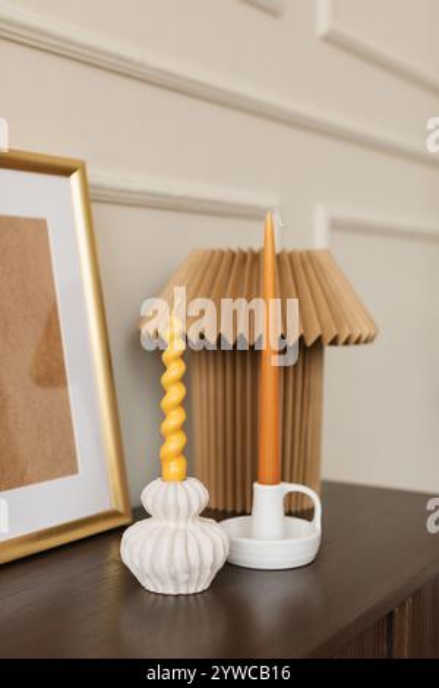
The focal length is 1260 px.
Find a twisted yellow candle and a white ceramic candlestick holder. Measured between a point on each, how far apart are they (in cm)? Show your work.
Twisted yellow candle: pixel (173, 406), depth ≈ 108.3 cm
White ceramic candlestick holder: pixel (174, 539), depth ≈ 105.2 cm
Difference in the image plane ≈ 11.0 cm
Depth difference = 108.3 - 105.2 = 3.1 cm
Distance = √(difference in the image plane² + depth difference²) = √(11.0² + 3.1²) = 11.4 cm
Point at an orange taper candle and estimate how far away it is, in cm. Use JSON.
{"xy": [269, 371], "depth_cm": 115.7}
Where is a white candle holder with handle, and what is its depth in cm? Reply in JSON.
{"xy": [274, 530], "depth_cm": 116.6}
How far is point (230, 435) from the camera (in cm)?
131.8
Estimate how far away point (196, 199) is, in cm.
147.5
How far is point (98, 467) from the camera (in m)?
1.252
